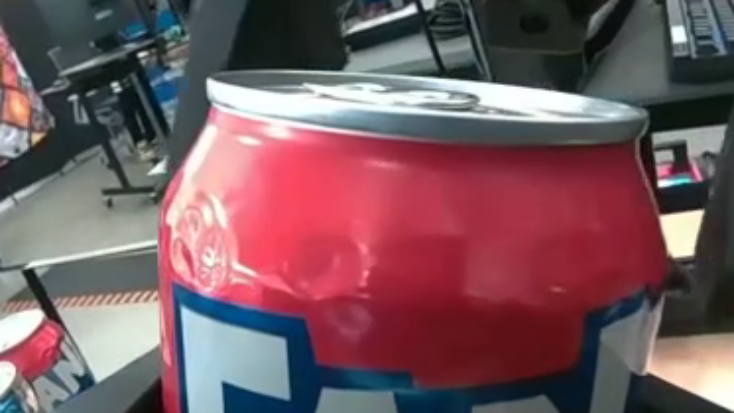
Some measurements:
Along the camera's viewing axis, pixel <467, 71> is 798 millimetres out.
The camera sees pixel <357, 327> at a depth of 61 millimetres.
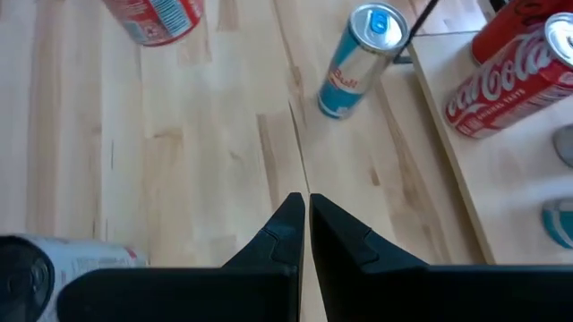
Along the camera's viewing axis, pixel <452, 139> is 323 millimetres out.
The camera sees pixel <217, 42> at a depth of 384 millimetres.
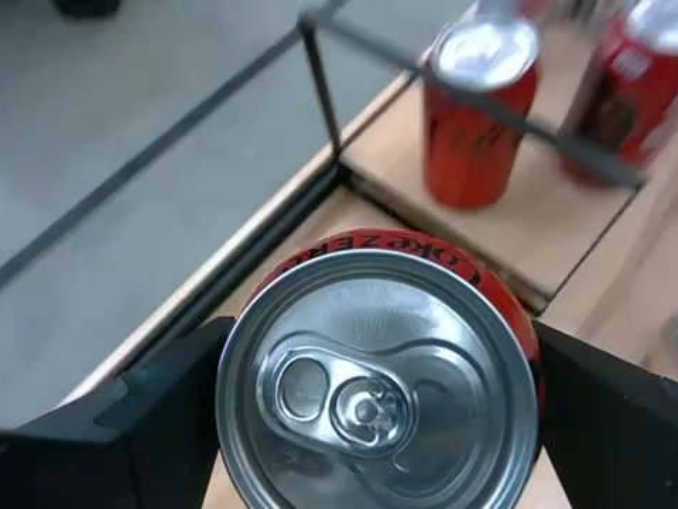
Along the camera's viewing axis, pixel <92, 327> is 1360 millimetres out.
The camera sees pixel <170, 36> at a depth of 1909 millimetres.
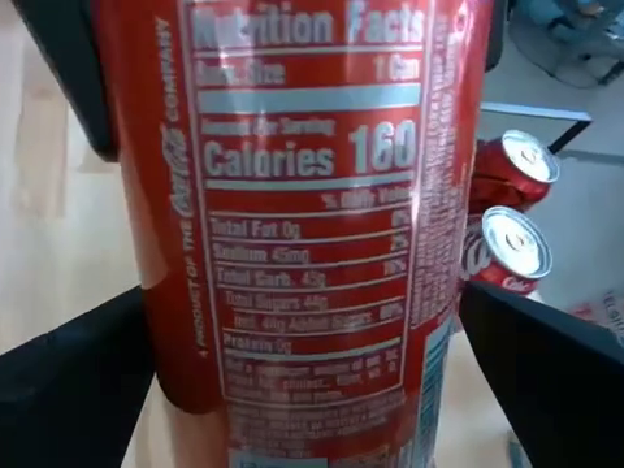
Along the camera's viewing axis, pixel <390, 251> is 65 millimetres out.
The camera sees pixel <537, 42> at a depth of 3146 millimetres.
